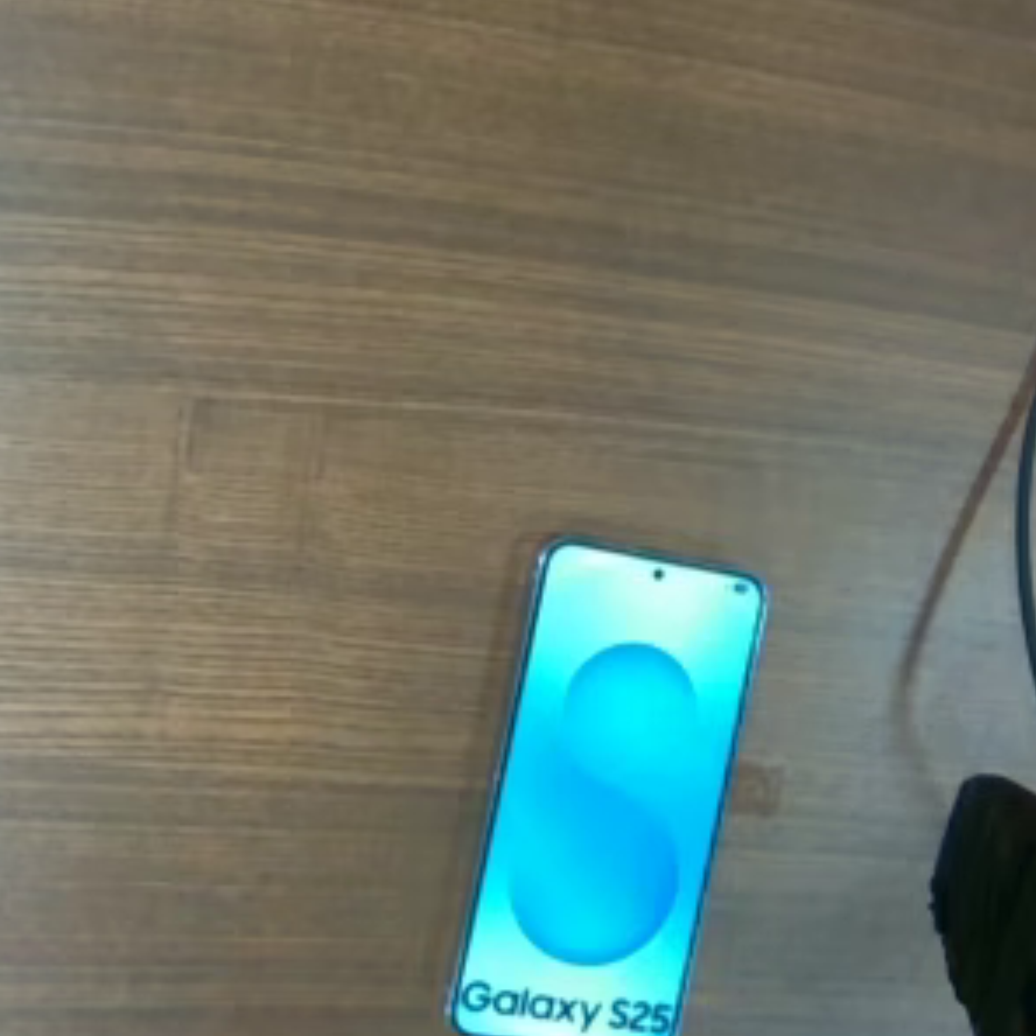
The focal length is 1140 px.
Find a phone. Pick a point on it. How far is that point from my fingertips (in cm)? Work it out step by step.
Where the fingertips would meet: pixel (392, 835), depth ≈ 9.5 cm
Phone: pixel (638, 617), depth ≈ 32.8 cm
Forward = object depth − fingertip depth = 32.8 − 9.5 = 23.3 cm
Right of the fingertips ≈ 6.9 cm
Down from the fingertips ≈ 1.9 cm
Total distance = √(forward² + right² + down²) = √(23.3² + 6.9² + 1.9²) = 24.4 cm
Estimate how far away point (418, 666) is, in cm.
32.5
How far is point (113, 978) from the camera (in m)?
0.310
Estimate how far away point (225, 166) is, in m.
0.314
